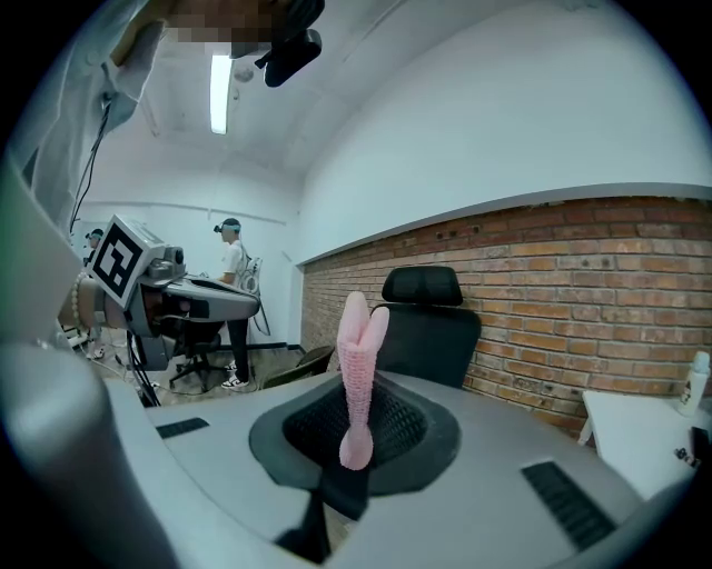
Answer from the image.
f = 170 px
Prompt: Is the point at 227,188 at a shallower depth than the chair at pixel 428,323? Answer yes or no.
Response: no

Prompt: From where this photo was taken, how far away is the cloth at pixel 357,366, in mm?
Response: 86 mm

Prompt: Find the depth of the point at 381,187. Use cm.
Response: 107 cm

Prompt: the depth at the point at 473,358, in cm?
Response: 65 cm

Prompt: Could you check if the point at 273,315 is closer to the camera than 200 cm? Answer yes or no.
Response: no

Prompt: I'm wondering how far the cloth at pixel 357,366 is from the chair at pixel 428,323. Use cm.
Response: 79 cm

